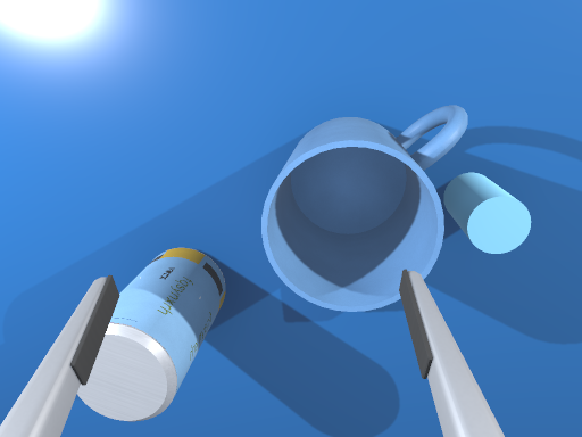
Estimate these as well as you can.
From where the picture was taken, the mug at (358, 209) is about 33.0 cm away.
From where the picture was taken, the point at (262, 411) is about 40.0 cm away.
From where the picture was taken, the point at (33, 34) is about 32.0 cm away.
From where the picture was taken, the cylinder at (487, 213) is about 25.9 cm away.
